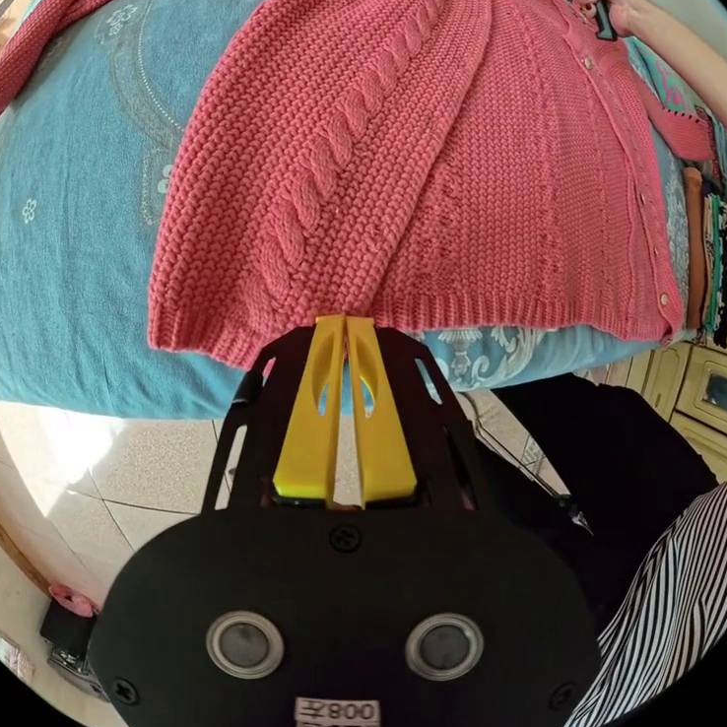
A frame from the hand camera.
[request] From where this photo was taken, how far away is the spot at [299, 496]?
A) 1.4 centimetres
B) 3.1 centimetres
C) 6.4 centimetres
[reply] C
[request] distance from camera to the spot at [528, 310]?
A) 25.8 centimetres
B) 5.4 centimetres
C) 15.4 centimetres
D) 9.1 centimetres
[reply] A
[request] Looking at this photo, what's the depth of the spot at [275, 164]?
A) 7.3 centimetres
B) 15.6 centimetres
C) 33.4 centimetres
[reply] B
